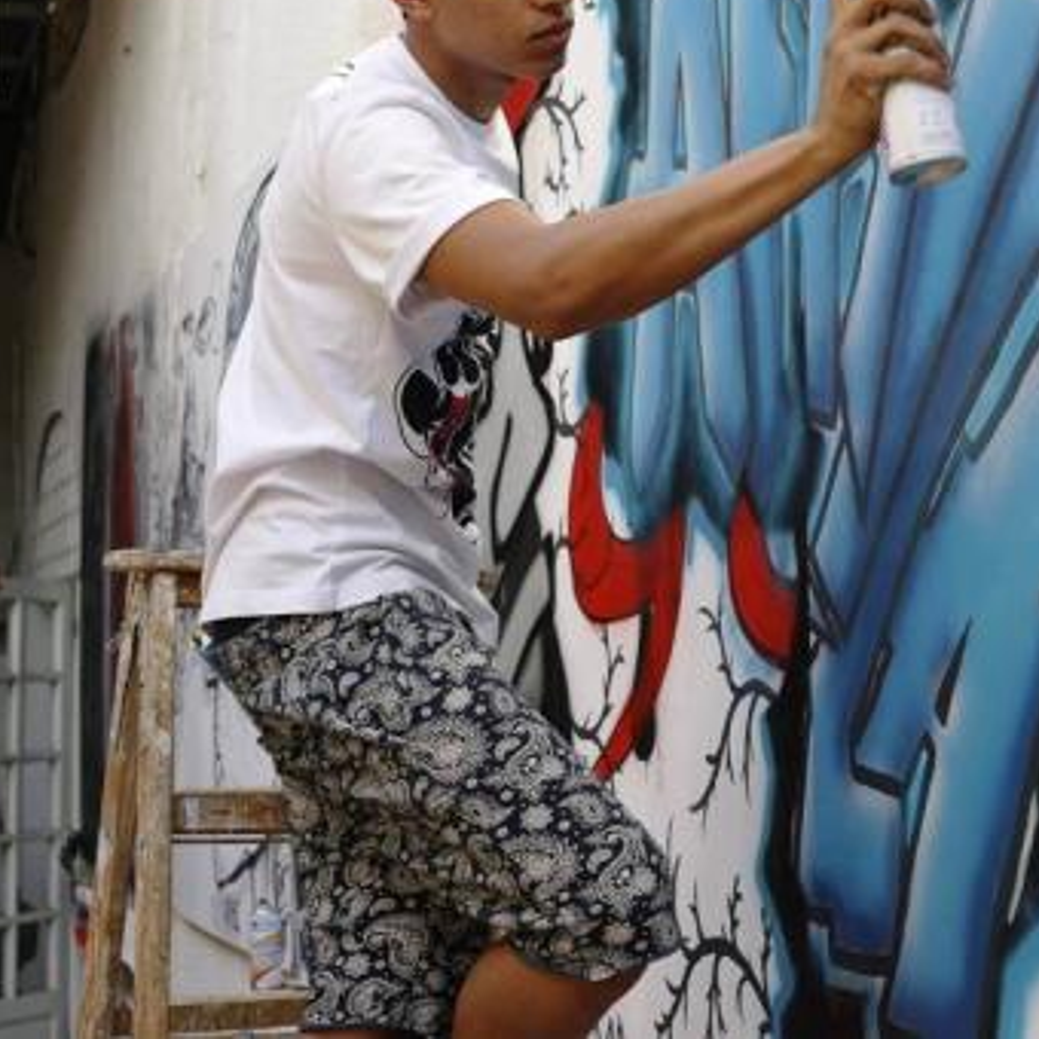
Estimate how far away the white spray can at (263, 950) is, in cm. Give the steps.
Opposite edges: (265, 900), (265, 989)
True span: about 22.3 cm
Apparent span = 989 - 900 = 89 px
Focal length: about 2190 px
Depth = focal length * true span / apparent span = 2190 * 22.3 / 89 = 548.7 cm
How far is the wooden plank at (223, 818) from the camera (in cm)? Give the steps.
Opposite edges: (172, 817), (287, 814)
True span: about 20.4 cm
Apparent span = sqrt((287 - 172)^2 + (817 - 814)^2) = 115 px
Depth = focal length * true span / apparent span = 2190 * 20.4 / 115 = 388.5 cm
